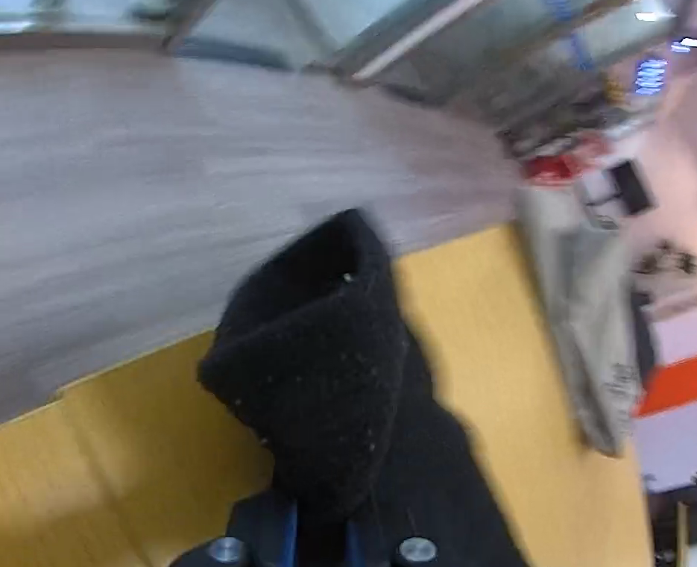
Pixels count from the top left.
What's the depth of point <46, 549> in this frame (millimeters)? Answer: around 88 millimeters
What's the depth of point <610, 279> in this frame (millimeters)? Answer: around 439 millimeters
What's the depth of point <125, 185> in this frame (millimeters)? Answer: around 944 millimeters
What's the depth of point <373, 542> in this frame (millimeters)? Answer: around 80 millimeters
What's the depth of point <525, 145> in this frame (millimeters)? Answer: around 4163 millimeters
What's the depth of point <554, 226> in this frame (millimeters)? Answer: around 445 millimeters
